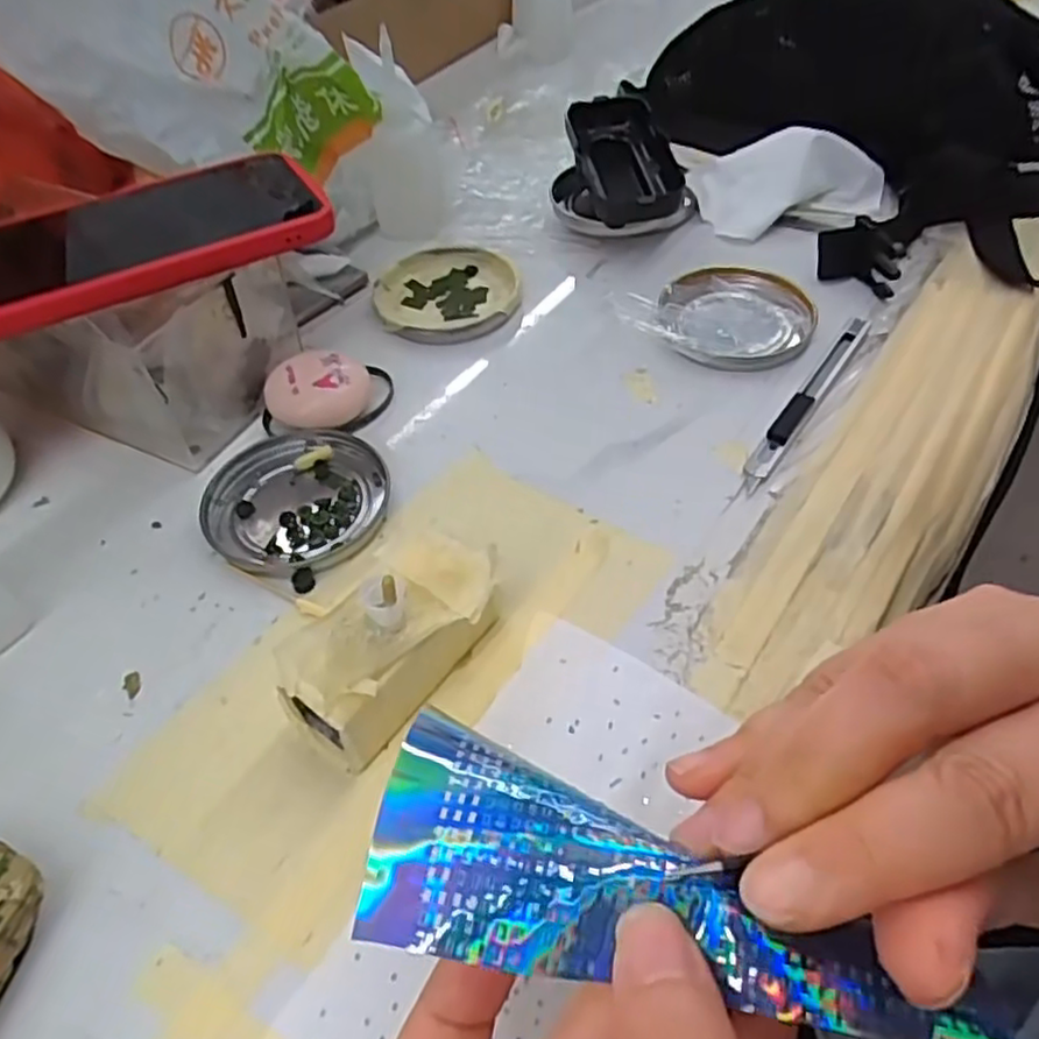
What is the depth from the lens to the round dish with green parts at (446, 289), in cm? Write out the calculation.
Edge pixels: (372, 295), (521, 295)
Real span across the view ≈ 8.3 cm
Span in the image = 521 − 372 = 149 px
Focal length ≈ 800 px
Distance from the camera = focal length × real span / span in the image = 800 × 8.3 / 149 = 44.6 cm
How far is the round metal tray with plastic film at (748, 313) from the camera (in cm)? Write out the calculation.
Edge pixels: (659, 307), (815, 307)
Real span across the view ≈ 8.1 cm
Span in the image = 815 − 659 = 156 px
Distance from the camera = focal length × real span / span in the image = 800 × 8.1 / 156 = 41.5 cm
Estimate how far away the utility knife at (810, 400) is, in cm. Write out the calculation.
Edge pixels: (863, 320), (745, 486)
Real span across the view ≈ 9.6 cm
Span in the image = √((863 − 745)² + (486 − 320)²) = 204 px
Distance from the camera = focal length × real span / span in the image = 800 × 9.6 / 204 = 37.6 cm
